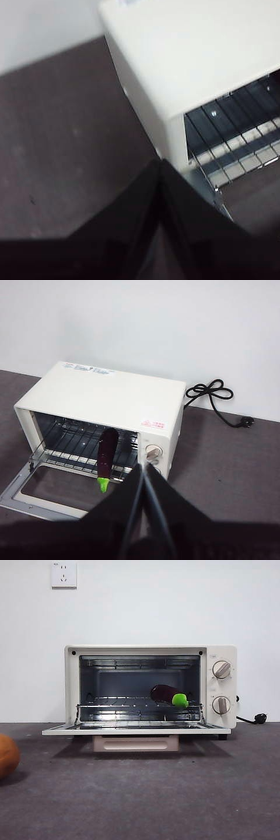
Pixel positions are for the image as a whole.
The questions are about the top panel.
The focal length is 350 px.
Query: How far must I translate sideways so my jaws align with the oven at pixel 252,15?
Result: Right: 0.11 metres.
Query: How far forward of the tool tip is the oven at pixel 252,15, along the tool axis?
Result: About 0.30 metres.
